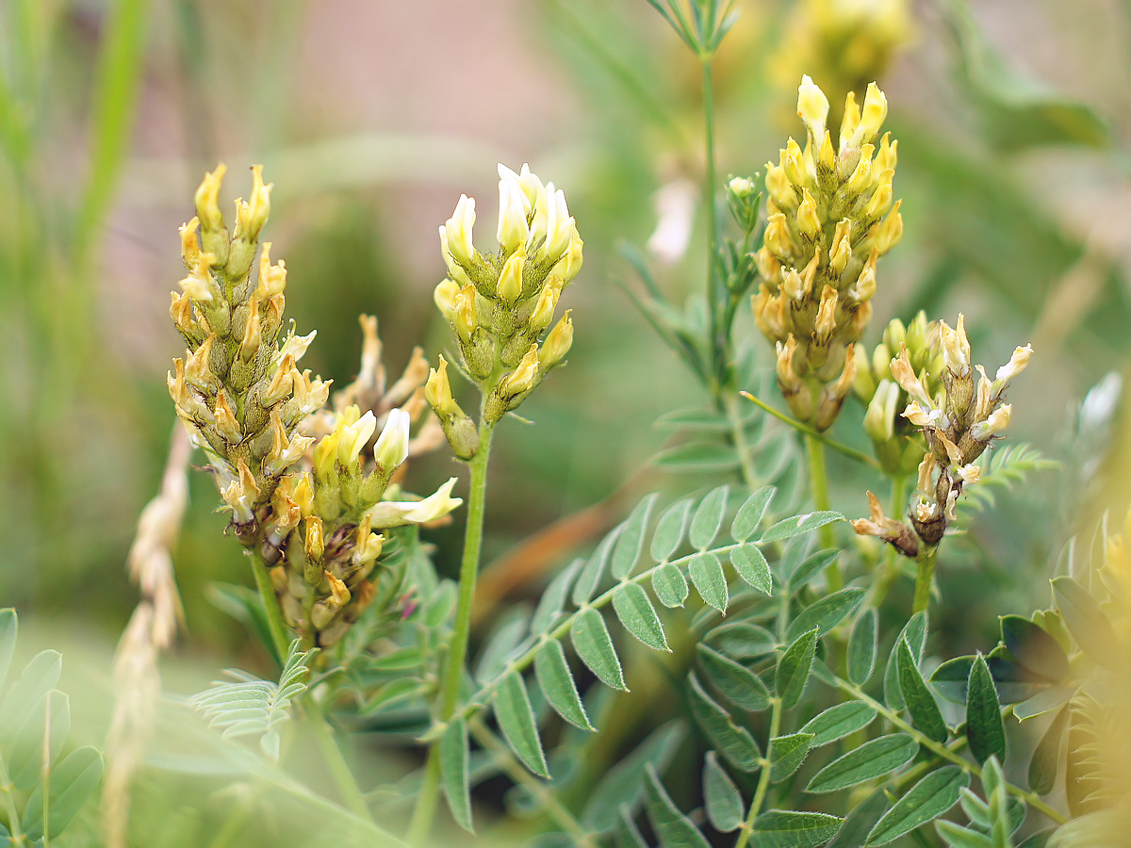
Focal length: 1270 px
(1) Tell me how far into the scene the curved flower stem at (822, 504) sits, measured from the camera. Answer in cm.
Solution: The depth is 21.2 centimeters.
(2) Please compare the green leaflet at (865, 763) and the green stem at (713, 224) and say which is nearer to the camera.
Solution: The green leaflet is the nearer one.
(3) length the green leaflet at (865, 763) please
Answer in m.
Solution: It's 0.018 meters long.
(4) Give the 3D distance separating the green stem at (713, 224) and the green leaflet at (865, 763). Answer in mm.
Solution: Best guess: 94 millimeters.
